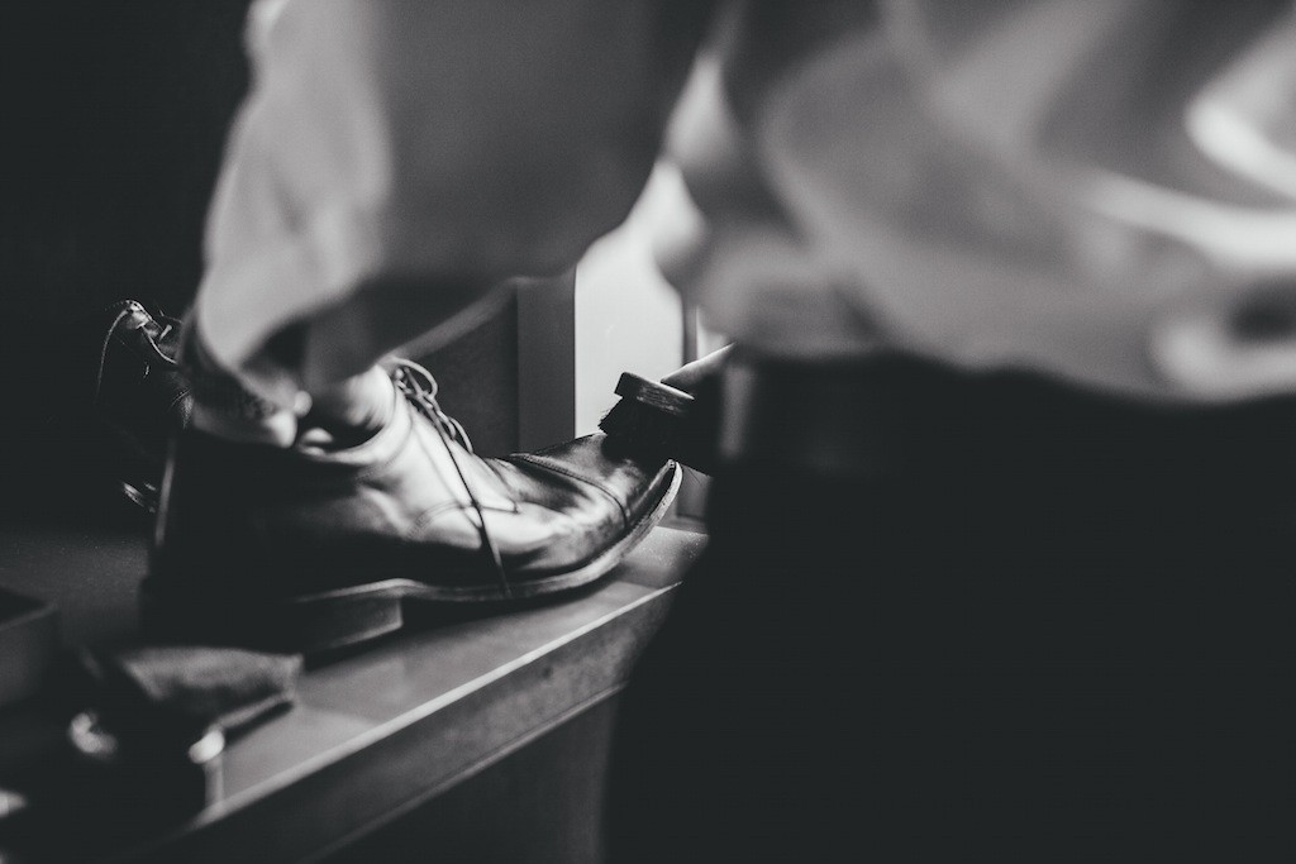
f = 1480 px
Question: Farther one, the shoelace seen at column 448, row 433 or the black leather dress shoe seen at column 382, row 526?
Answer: the shoelace

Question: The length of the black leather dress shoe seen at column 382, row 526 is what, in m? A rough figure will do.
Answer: 0.26 meters

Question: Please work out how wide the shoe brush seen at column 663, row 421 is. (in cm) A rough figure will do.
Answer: 4 centimeters

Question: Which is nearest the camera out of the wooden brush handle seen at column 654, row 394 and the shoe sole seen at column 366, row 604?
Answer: the shoe sole

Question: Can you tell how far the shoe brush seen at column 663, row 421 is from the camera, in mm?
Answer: 854 millimeters

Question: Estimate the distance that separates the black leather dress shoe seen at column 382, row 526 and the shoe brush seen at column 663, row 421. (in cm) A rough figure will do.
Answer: 20 centimeters

